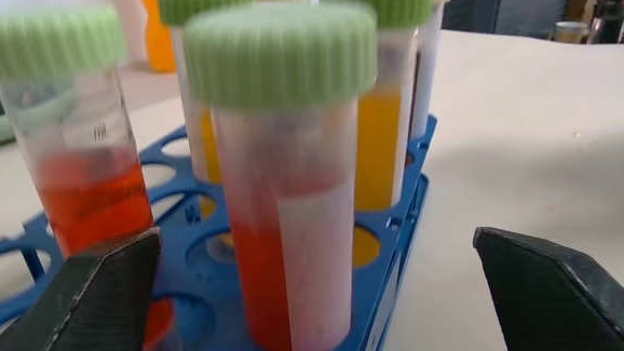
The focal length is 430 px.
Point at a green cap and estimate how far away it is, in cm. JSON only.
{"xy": [276, 55], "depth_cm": 6.5}
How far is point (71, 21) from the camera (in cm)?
9.3
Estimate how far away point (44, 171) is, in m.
0.11
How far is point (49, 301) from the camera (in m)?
0.06
